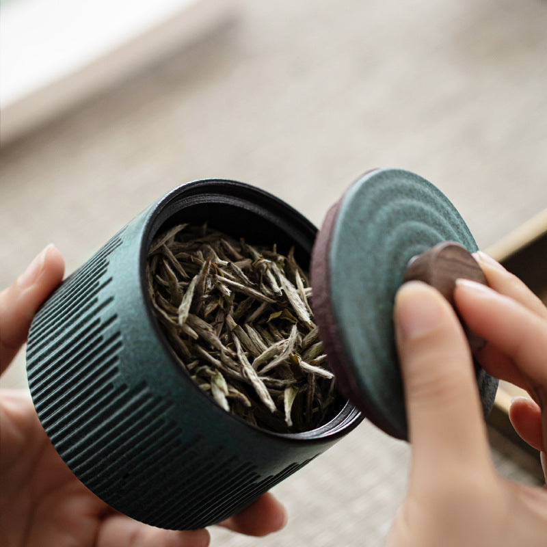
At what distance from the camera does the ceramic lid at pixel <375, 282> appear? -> ~23.3 cm
